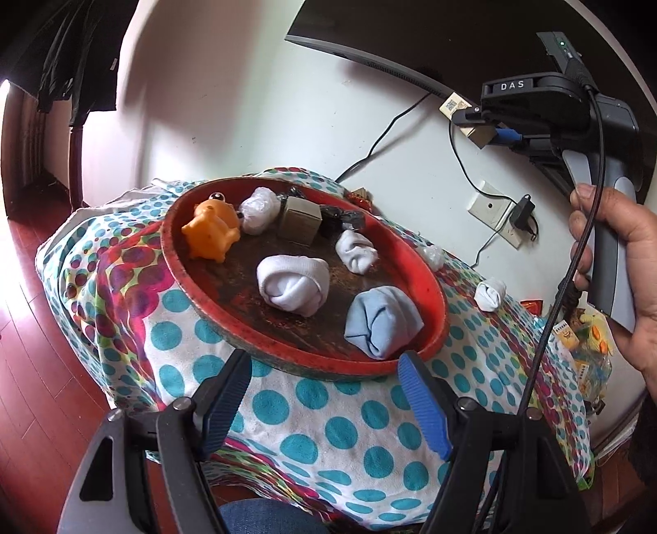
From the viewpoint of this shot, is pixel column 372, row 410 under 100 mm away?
no
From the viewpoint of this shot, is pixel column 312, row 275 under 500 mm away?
yes
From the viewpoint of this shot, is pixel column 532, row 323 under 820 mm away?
yes
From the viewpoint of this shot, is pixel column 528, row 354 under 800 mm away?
yes
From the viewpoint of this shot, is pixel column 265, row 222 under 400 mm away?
yes
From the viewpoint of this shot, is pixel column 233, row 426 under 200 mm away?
yes
